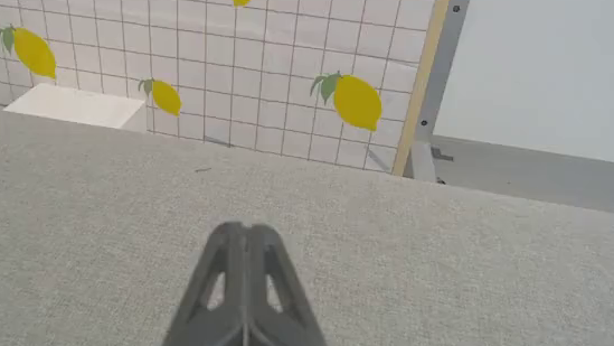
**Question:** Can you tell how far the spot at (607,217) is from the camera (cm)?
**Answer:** 42.9

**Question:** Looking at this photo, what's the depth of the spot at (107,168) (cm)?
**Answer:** 38.3

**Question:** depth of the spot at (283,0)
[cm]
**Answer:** 81.3

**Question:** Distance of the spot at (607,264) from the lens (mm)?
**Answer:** 379

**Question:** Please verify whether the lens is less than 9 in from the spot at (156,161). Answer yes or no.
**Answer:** No.

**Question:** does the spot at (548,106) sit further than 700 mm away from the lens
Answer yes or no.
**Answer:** Yes.

